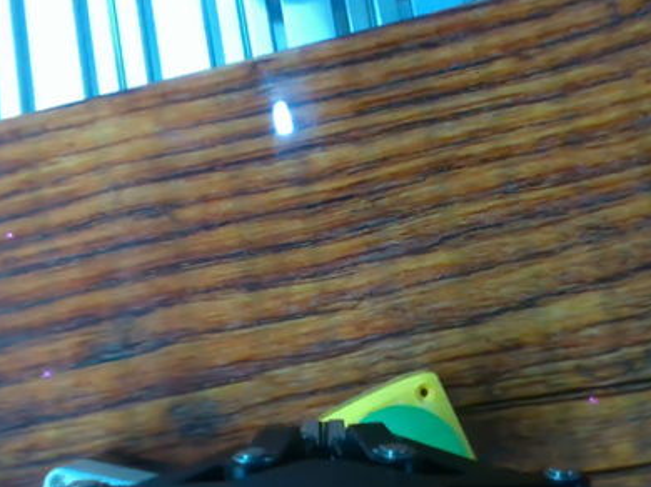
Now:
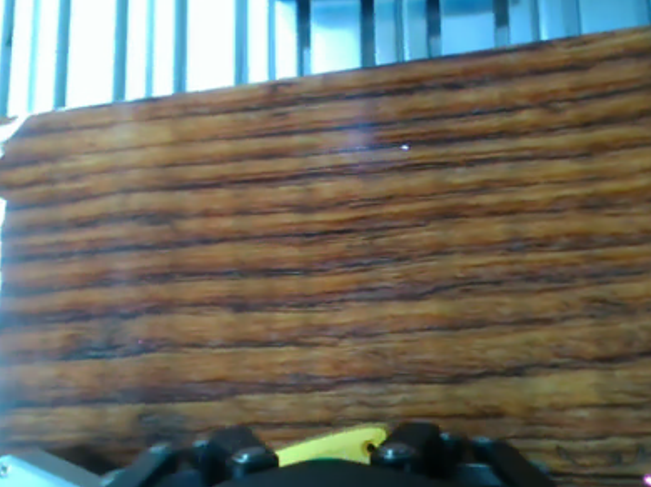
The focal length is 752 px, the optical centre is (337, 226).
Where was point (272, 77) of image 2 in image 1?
[249, 56]
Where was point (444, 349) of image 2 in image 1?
[460, 294]
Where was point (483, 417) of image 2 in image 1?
[504, 351]
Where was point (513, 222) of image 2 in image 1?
[504, 167]
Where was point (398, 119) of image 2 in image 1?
[381, 83]
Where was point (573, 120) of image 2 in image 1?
[544, 65]
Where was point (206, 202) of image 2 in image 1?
[202, 188]
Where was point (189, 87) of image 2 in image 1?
[164, 75]
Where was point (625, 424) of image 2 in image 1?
[632, 334]
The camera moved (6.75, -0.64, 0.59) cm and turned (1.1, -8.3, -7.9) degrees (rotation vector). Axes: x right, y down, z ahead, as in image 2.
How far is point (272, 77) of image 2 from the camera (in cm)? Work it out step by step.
Same point in image 1: (249, 56)
Lens distortion: small
Without the rotation = (249, 56) rotated by (-1.1, 8.3, 7.9) degrees = (381, 69)
Parallax in x = 381 − 272 = 109 px
Pixels from centre = 381 − 337 = 44 px
Depth = (focal length × move right − pixels from centre × move ahead) ÷ parallax = (752 × 6.75 − 44 × 0.59) ÷ 109 = (5076 − 25.96) ÷ 109 = 5050.04 ÷ 109 = 46.3 cm
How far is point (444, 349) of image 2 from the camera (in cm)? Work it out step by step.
Same point in image 1: (460, 294)
Lens distortion: small
Without the rotation = (460, 294) rotated by (-1.1, 8.3, 7.9) degrees = (563, 336)
Parallax in x = 563 − 444 = 119 px
Pixels from centre = 563 − 337 = 226 px
Depth = (focal length × move right − pixels from centre × move ahead) ÷ parallax = (752 × 6.75 − 226 × 0.59) ÷ 119 = (5076 − 133.34) ÷ 119 = 4942.66 ÷ 119 = 41.5 cm
